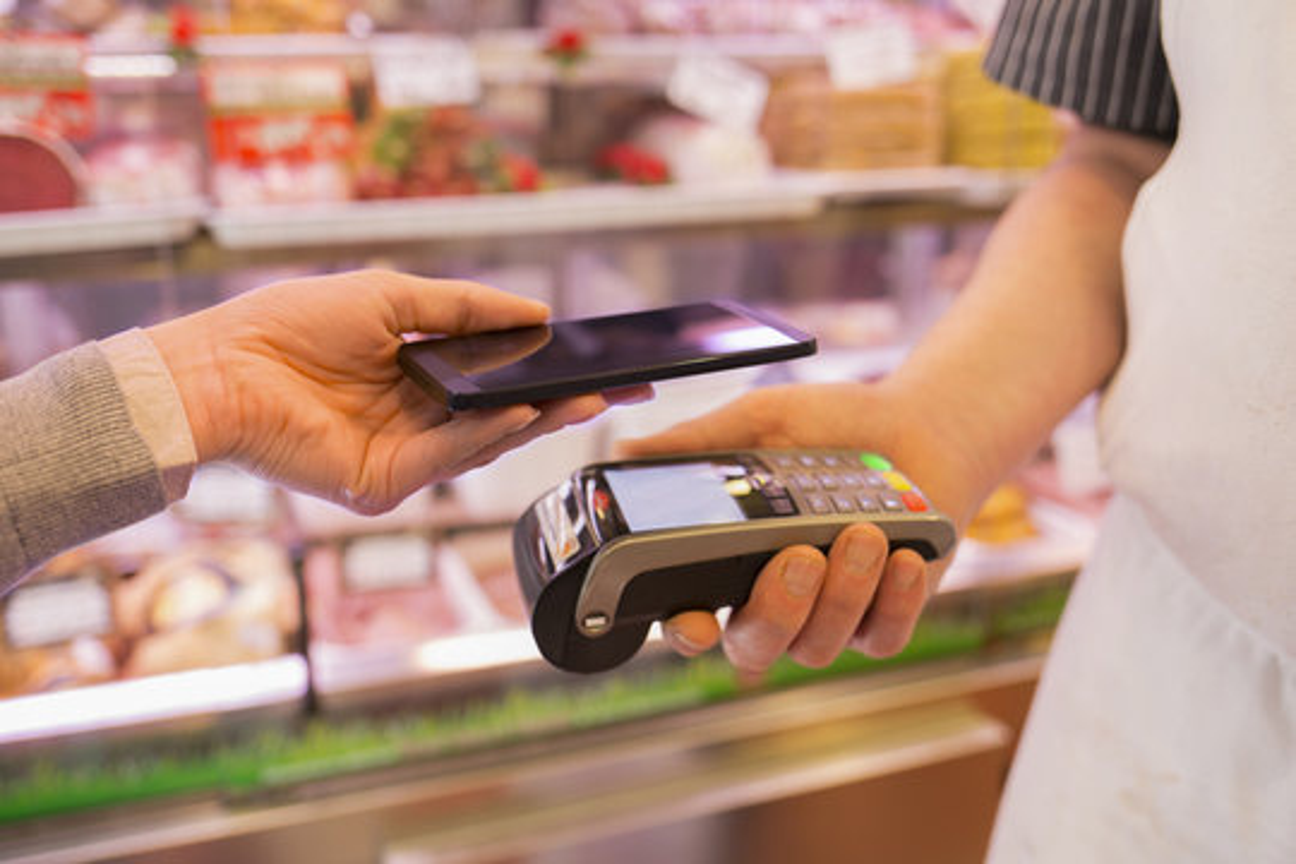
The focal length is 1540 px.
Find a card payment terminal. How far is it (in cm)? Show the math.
Position in the image: (692, 536)
Endpoints: (524, 584), (908, 483)
Size in the image = sqrt((908 - 524)^2 + (584 - 483)^2) = 397 px
Physical size ≈ 14.0 cm
Distance = focal length * physical size / size in the image = 1540 * 14.0 / 397 = 54.3 cm
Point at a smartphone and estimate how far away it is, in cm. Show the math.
Position in the image: (596, 354)
Endpoints: (409, 373), (807, 334)
Size in the image = sqrt((807 - 409)^2 + (373 - 334)^2) = 400 px
Physical size ≈ 14.2 cm
Distance = focal length * physical size / size in the image = 1540 * 14.2 / 400 = 54.7 cm
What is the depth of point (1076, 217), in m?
0.633
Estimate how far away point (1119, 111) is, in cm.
62.2
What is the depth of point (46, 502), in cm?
52.1
